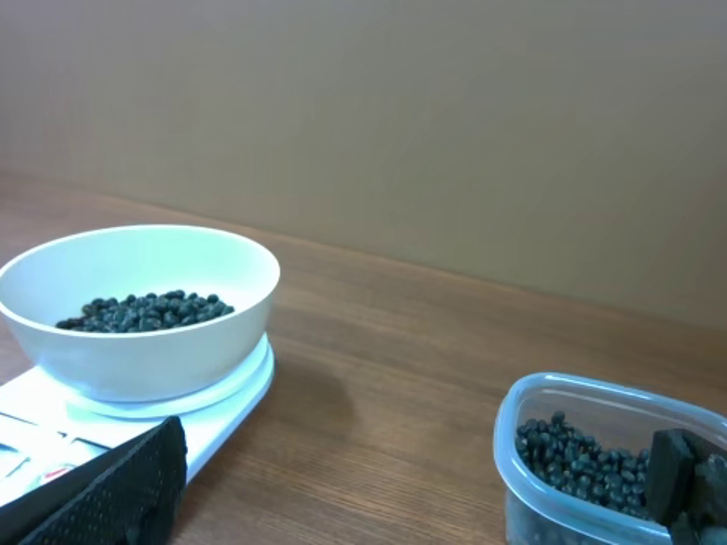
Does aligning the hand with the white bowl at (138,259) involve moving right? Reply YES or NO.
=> NO
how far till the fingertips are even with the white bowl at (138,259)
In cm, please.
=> 28.3 centimeters
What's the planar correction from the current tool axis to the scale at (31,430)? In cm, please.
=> left by 23.9 centimeters, down by 13.8 centimeters
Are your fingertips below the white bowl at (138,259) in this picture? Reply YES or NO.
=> YES
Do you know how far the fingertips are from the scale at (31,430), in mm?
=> 316 millimeters
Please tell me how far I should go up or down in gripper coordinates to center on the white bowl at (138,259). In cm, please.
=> down by 8.1 centimeters
